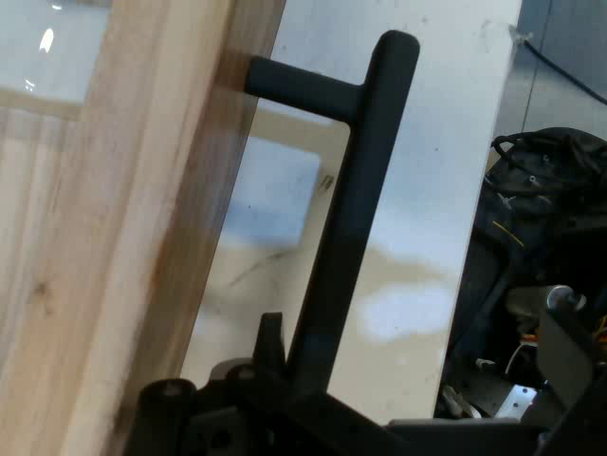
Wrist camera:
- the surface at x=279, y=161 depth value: 26.5 centimeters
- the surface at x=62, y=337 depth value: 14.8 centimeters
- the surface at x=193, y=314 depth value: 24.4 centimeters
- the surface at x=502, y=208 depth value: 67.3 centimeters
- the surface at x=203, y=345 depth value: 25.9 centimeters
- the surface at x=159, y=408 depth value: 11.6 centimeters
